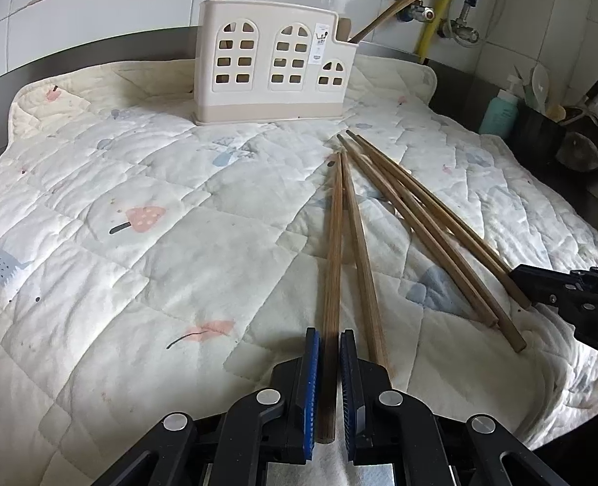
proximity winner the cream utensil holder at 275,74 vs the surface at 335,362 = The surface at 335,362
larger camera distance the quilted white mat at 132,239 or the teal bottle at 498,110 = The teal bottle
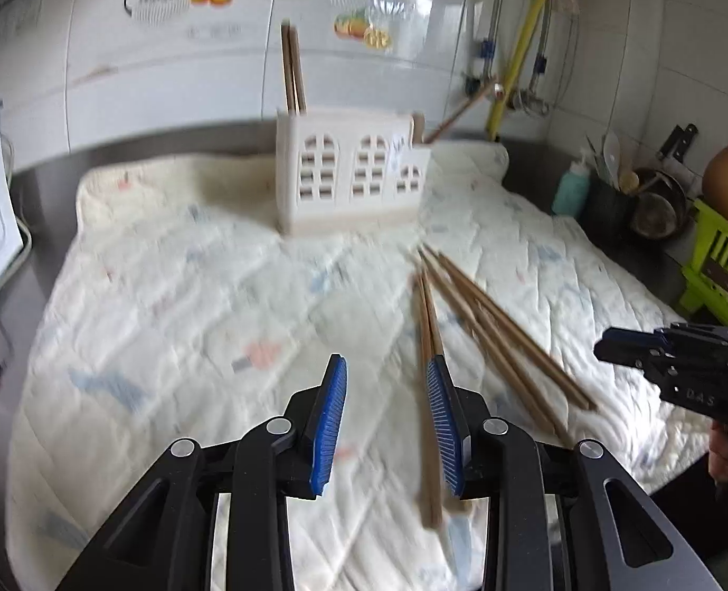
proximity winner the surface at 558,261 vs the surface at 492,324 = The surface at 492,324
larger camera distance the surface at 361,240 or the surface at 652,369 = The surface at 361,240
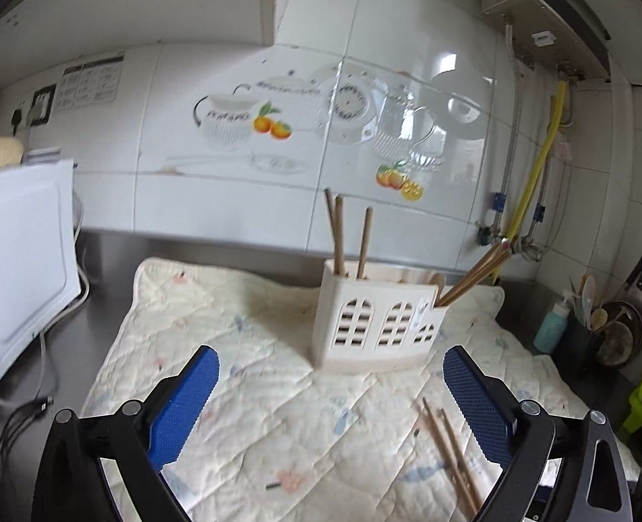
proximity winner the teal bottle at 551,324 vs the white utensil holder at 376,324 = The white utensil holder
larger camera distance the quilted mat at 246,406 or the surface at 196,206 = The surface at 196,206
